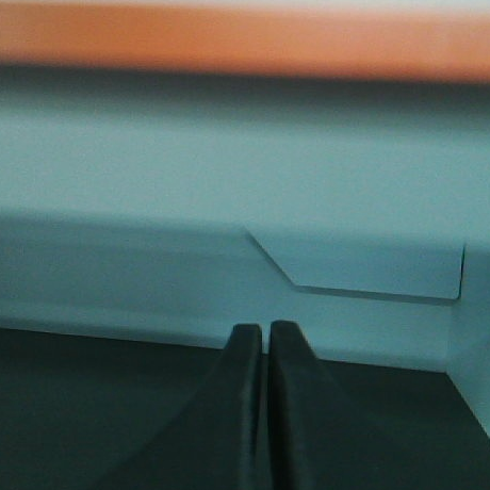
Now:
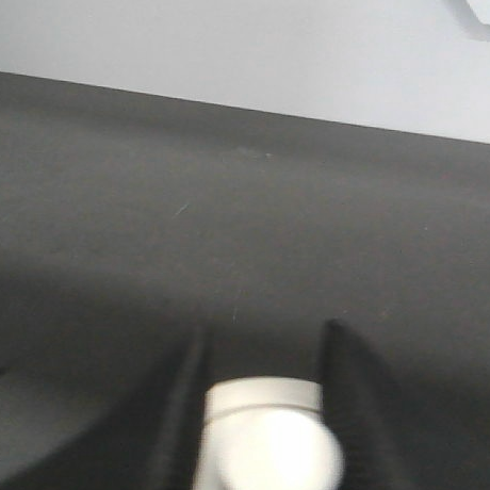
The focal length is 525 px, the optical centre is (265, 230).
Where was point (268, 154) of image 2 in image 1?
[156, 378]
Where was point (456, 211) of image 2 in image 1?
hidden
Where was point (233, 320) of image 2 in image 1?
hidden
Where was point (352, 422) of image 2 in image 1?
on the gripper
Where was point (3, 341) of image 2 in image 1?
out of view
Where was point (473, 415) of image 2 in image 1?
out of view
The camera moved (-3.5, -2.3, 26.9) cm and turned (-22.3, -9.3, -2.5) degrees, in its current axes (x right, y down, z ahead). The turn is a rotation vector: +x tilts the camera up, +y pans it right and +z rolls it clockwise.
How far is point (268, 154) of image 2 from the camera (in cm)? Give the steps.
In image 1: (156, 378)
Lens distortion: small
Without the rotation = (156, 378) rotated by (22.3, 9.3, 2.5) degrees = (244, 166)
Parallax in x = 244 - 268 = -24 px
Pixels from centre = 244 - 265 = -21 px
Depth = (focal length · move right - pixels from centre · move ahead) / parallax = (525 · (-3.5) - (-21) · 26.9) / (-24) = (-1837.5 - (-564.9)) / (-24) = -1272.6 / (-24) = 53.0 cm
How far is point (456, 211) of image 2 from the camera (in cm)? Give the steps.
In image 1: hidden, so can't triangulate
Depth by eye ≈ 45.1 cm
